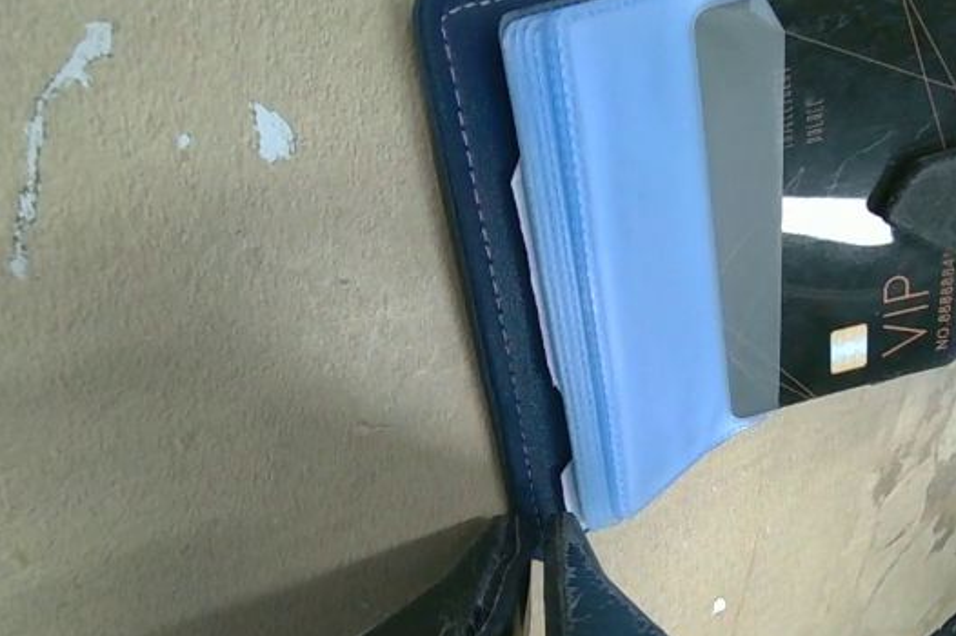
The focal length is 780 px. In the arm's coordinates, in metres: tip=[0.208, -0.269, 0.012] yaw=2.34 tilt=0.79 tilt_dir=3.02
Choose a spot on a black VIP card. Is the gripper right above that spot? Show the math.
Black VIP card: at (884, 28)
Going straight down, the gripper lands at: (515, 517)
Gap right in the picture ≈ 0.067 m
Gap up in the picture ≈ 0.089 m
Picture right, in the arm's axes = (cos(yaw), sin(yaw)) = (cos(2.34), sin(2.34)) = (-0.696, 0.718)
Picture up, in the arm's axes = (-sin(yaw), cos(yaw)) = (-0.718, -0.696)
Move = gap right · picture right + gap up · picture up = 0.067 · (-0.696, 0.718) + 0.089 · (-0.718, -0.696) = (-0.111, -0.014) m
Target = tip + move = (0.208, -0.269) + (-0.111, -0.014) = (0.097, -0.283) m
Distance to move = √((-0.111)² + (-0.014)²) = 0.112 m
Lined up (within 0.02 m)? 0.112 ≥ 0.02, so no
